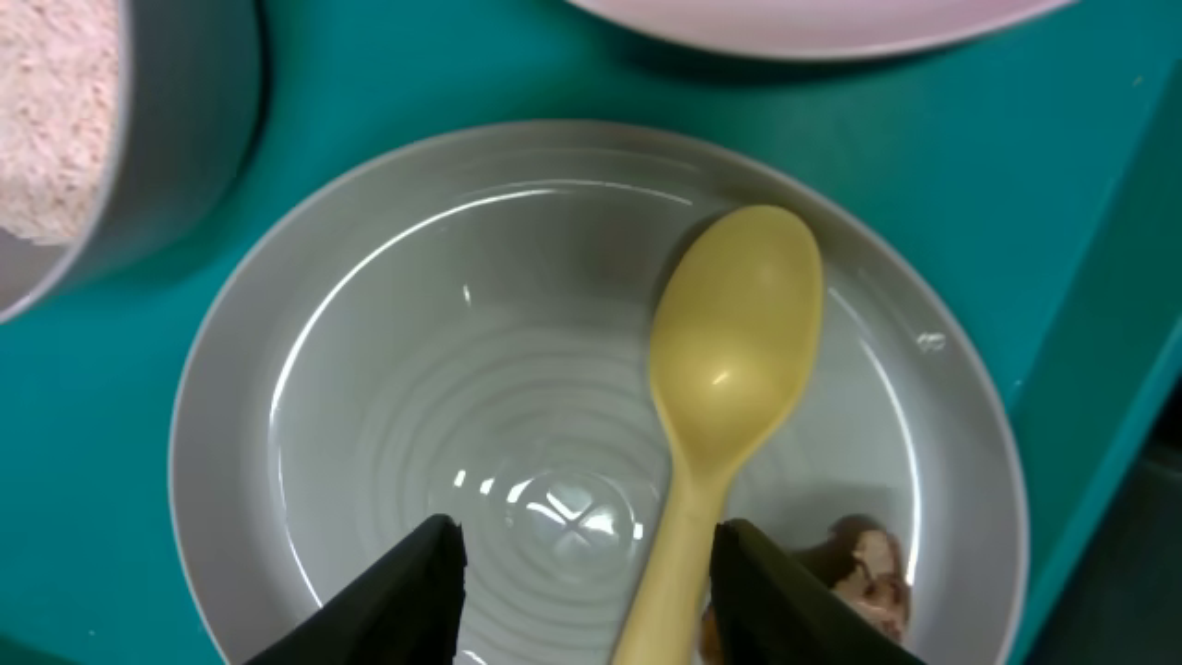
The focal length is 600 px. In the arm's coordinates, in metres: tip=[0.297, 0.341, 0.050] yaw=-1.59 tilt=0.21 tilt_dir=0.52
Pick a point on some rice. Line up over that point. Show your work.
Rice: at (60, 34)
Spot straight below the gripper: (609, 424)
Offset right in the picture ~ -0.118 m
Offset up in the picture ~ 0.087 m
Picture right, in the arm's axes = (cos(yaw), sin(yaw)) = (cos(-1.59), sin(-1.59)) = (-0.019, -1.000)
Picture up, in the arm's axes = (-sin(yaw), cos(yaw)) = (1.000, -0.019)
Move = offset right * picture right + offset up * picture up = -0.118 * (-0.019, -1.000) + 0.087 * (1.000, -0.019) = (0.089, 0.116) m
New position = tip + move = (0.297, 0.341) + (0.089, 0.116) = (0.386, 0.457) m
Length of the move = sqrt(0.089**2 + 0.116**2) = 0.146 m
Lined up to begin with (within 0.02 m)? 0.146 >= 0.02, so no
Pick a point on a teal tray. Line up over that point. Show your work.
Teal tray: at (990, 146)
Spot straight below the gripper: (609, 424)
Offset right in the picture ~ 0.077 m
Offset up in the picture ~ 0.063 m
Picture right, in the arm's axes = (cos(yaw), sin(yaw)) = (cos(-1.59), sin(-1.59)) = (-0.019, -1.000)
Picture up, in the arm's axes = (-sin(yaw), cos(yaw)) = (1.000, -0.019)
Move = offset right * picture right + offset up * picture up = 0.077 * (-0.019, -1.000) + 0.063 * (1.000, -0.019) = (0.062, -0.078) m
New position = tip + move = (0.297, 0.341) + (0.062, -0.078) = (0.359, 0.263) m
Length of the move = sqrt(0.062**2 + (-0.078)**2) = 0.100 m
Lined up to begin with (within 0.02 m)? 0.100 >= 0.02, so no
